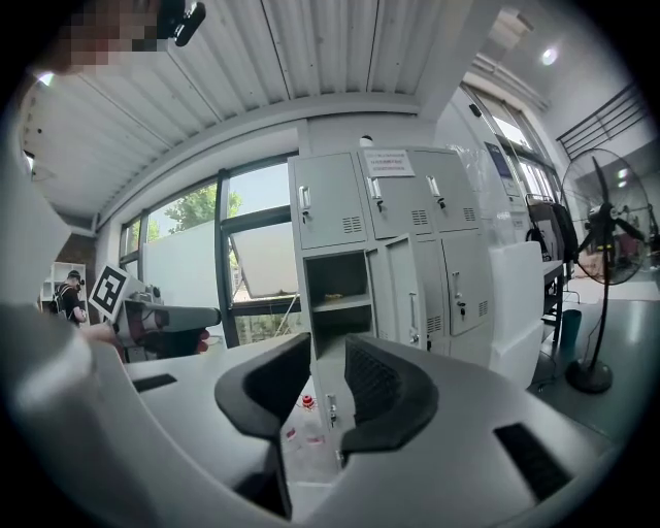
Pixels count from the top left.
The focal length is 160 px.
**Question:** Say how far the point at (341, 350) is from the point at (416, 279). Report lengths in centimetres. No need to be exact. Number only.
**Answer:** 48

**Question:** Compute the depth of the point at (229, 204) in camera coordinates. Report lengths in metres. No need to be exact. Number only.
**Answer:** 1.49

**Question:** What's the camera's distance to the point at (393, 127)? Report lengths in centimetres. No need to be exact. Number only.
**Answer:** 112

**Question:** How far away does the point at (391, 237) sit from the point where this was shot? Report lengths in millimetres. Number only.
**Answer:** 591

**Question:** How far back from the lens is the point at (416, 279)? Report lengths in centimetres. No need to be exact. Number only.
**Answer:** 35

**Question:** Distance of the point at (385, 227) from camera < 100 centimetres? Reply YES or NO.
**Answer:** YES.

